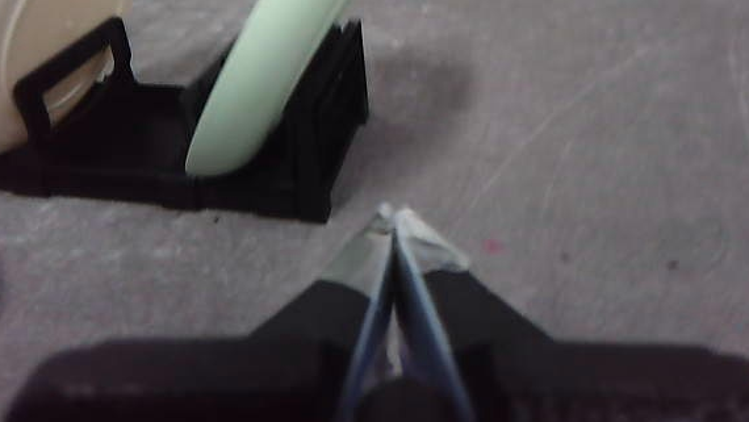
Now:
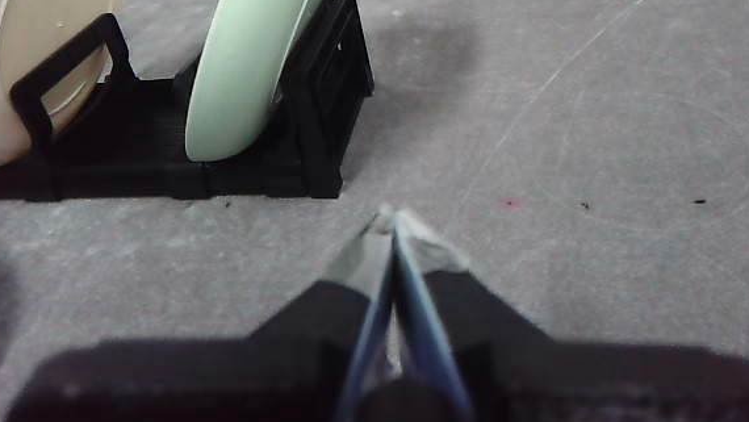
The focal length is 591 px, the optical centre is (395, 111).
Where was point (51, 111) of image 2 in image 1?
[50, 107]
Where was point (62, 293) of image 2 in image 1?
[44, 293]
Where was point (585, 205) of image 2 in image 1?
[564, 257]
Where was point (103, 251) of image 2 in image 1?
[88, 254]
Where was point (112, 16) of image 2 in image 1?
[120, 20]
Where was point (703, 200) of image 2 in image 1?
[675, 265]
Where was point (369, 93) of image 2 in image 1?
[364, 122]
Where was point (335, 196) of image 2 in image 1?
[324, 222]
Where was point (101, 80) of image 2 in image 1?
[100, 80]
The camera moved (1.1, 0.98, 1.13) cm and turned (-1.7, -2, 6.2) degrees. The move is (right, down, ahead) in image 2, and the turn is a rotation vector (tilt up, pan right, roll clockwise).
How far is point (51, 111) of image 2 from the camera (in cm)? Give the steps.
Match in image 1: (50, 107)
Lens distortion: small
Without the rotation = (50, 107) rotated by (1.7, 2, -6.2) degrees = (78, 125)
Shift in x = 78 - 51 = 27 px
Pixels from centre = 78 - 395 = -317 px
Depth = (focal length * move right - pixels from centre * move ahead) / shift = (591 * 1.1 - (-317) * 1.13) / 27 = (650.1 - (-358.21)) / 27 = 1008.31 / 27 = 37.3 cm
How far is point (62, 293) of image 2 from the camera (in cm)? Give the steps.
Match in image 1: (44, 293)
Lens distortion: small
Without the rotation = (44, 293) rotated by (1.7, 2, -6.2) degrees = (94, 305)
Shift in x = 94 - 62 = 32 px
Pixels from centre = 94 - 395 = -301 px
Depth = (focal length * move right - pixels from centre * move ahead) / shift = (591 * 1.1 - (-301) * 1.13) / 32 = (650.1 - (-340.13)) / 32 = 990.23 / 32 = 30.9 cm
